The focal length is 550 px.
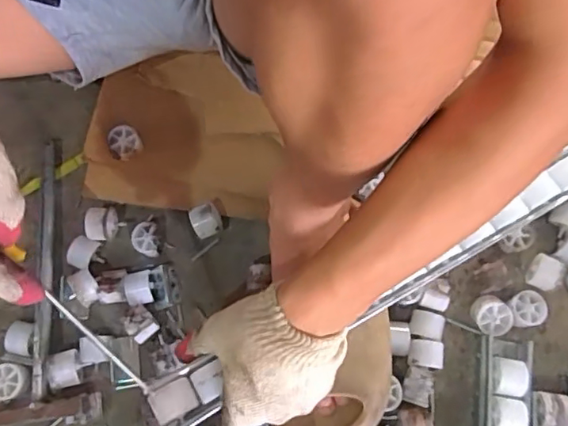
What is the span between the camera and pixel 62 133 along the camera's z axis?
641mm

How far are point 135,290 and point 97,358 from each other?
0.258 feet

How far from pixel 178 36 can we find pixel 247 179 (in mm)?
172

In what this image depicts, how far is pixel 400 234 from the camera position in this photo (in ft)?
1.125

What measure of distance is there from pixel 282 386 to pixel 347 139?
0.623ft

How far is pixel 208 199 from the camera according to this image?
61.6cm

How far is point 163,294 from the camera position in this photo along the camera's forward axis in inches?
23.13

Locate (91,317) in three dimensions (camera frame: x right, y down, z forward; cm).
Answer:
(-20.3, 11.0, 57.4)

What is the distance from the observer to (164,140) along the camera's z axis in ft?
2.044

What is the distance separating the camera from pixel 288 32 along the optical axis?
0.266 meters

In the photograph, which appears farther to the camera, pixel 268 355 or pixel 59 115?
pixel 59 115

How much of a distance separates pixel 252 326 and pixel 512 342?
31.8 centimetres

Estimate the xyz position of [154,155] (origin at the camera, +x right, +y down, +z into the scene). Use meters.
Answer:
(-0.146, -0.065, 0.620)

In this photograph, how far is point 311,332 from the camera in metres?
0.377

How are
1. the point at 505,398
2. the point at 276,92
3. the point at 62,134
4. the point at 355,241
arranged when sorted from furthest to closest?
the point at 62,134 > the point at 505,398 > the point at 355,241 > the point at 276,92

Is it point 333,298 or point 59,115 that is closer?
point 333,298

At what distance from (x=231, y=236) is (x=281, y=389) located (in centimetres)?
23.3

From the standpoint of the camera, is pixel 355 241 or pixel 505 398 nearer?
pixel 355 241

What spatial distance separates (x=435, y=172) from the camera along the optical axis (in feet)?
1.081

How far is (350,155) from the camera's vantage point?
333mm

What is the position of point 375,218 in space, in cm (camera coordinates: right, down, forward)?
(5.8, 0.3, 35.3)

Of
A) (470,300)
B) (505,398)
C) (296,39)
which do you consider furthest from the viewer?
(470,300)

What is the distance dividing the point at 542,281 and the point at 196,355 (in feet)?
1.193
